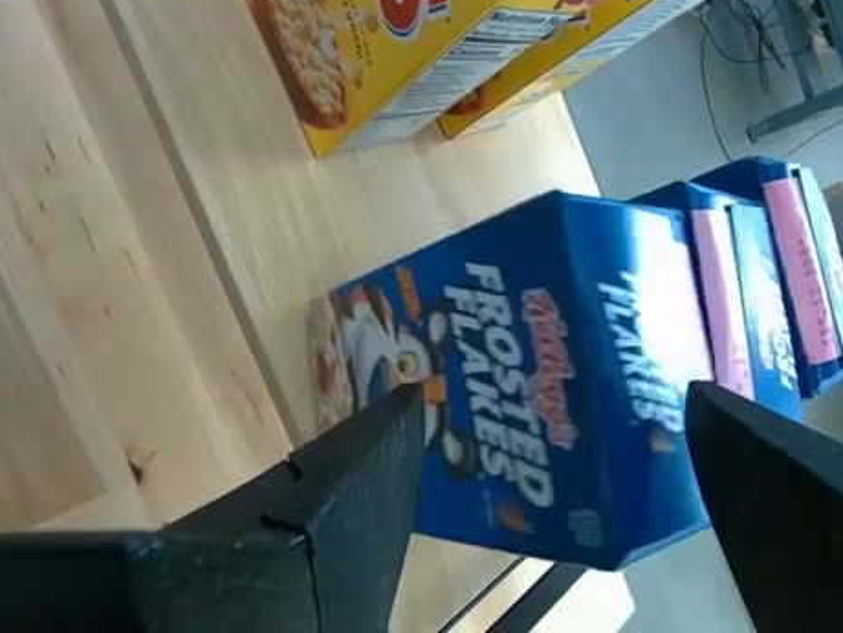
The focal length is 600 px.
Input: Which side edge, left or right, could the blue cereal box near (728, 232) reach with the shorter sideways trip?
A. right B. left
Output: A.
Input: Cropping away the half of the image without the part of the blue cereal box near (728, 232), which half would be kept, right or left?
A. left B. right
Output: B.
